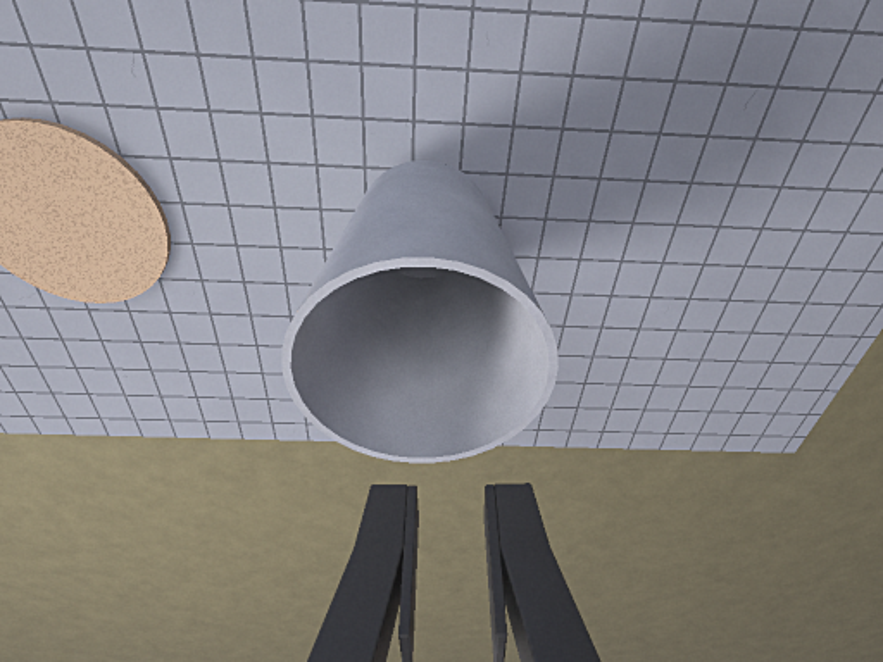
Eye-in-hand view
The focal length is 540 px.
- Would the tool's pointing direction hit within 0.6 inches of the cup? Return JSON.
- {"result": false}
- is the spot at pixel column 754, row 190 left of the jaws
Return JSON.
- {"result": false}
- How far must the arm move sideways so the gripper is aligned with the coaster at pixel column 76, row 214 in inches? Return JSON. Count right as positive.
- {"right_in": -6.9}
